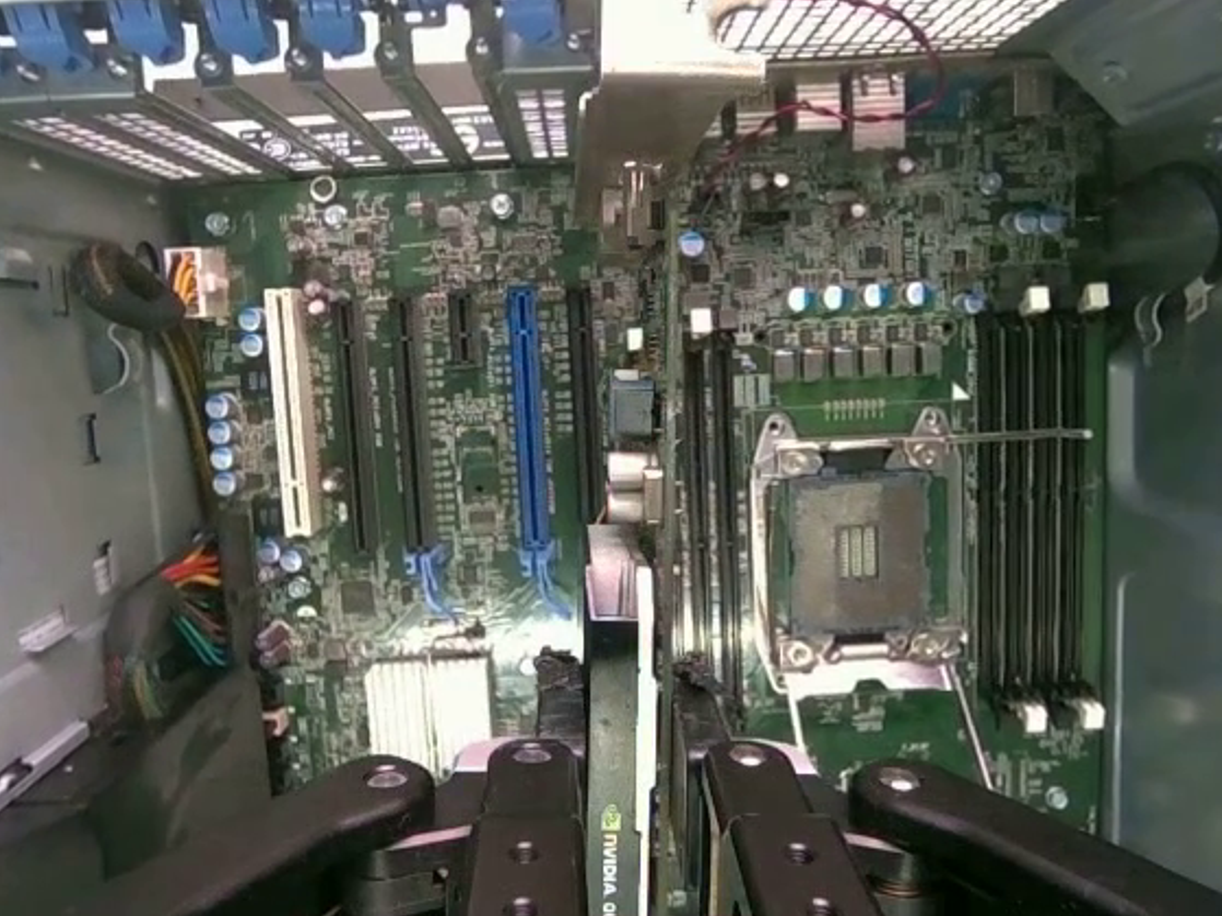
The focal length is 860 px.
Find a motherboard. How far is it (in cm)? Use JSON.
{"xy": [836, 390], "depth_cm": 30.5}
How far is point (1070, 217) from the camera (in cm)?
29.9
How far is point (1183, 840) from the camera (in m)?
0.277
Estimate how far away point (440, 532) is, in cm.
31.0
